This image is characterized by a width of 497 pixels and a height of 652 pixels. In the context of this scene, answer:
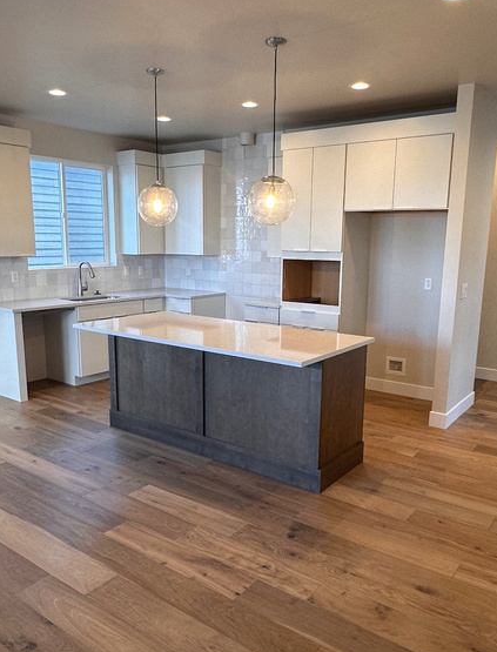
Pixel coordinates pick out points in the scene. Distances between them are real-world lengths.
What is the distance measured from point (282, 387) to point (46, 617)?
5.74ft

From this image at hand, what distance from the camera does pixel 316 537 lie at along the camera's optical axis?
267 cm

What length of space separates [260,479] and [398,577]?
1.16 m

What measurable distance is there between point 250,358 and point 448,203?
2.13m

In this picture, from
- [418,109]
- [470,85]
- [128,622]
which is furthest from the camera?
[418,109]

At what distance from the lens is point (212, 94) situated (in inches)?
165

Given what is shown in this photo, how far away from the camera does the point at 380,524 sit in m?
2.80

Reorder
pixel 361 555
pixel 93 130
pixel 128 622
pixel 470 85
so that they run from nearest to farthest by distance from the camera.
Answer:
pixel 128 622, pixel 361 555, pixel 470 85, pixel 93 130

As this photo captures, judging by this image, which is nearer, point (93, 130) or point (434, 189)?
point (434, 189)

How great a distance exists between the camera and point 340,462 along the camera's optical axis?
3337mm

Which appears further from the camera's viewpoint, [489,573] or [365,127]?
[365,127]

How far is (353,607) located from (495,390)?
12.6 feet

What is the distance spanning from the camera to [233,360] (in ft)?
11.3

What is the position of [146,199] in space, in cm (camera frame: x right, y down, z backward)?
(-72, -89, -373)

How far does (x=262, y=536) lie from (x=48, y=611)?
1.06 m

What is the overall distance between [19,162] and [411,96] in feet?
11.4

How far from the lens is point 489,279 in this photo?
18.4ft

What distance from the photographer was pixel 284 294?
5.19 metres

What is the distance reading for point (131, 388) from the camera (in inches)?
160

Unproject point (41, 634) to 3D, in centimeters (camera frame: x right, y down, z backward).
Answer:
(-80, 120, -199)

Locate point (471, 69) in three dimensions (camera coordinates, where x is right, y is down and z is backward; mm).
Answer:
(1458, -1669, -3497)

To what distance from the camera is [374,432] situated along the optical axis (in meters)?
4.15

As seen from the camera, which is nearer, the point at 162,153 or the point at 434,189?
the point at 434,189
